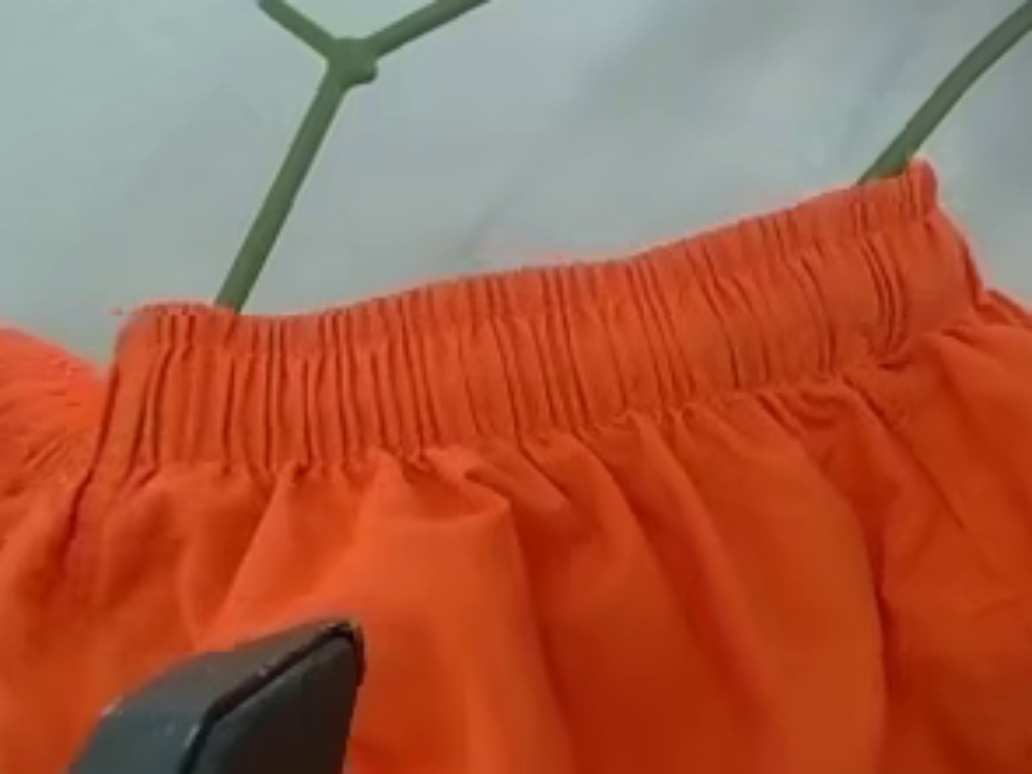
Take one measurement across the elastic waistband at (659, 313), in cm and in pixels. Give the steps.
Actual size ≈ 15.0 cm
Edge pixels: (105, 415), (966, 258)
Apparent size = √((966 − 105)² + (415 − 258)²) = 875 px
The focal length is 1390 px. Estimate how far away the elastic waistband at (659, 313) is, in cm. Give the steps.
Distance = focal length × actual size ÷ apparent size = 1390 × 15.0 ÷ 875 = 23.8 cm
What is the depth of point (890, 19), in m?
0.302
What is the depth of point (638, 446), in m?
0.228
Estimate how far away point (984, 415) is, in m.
0.209
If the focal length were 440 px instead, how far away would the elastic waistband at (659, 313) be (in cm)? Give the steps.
Distance = focal length × actual size ÷ apparent size = 440 × 15.0 ÷ 875 = 7.5 cm
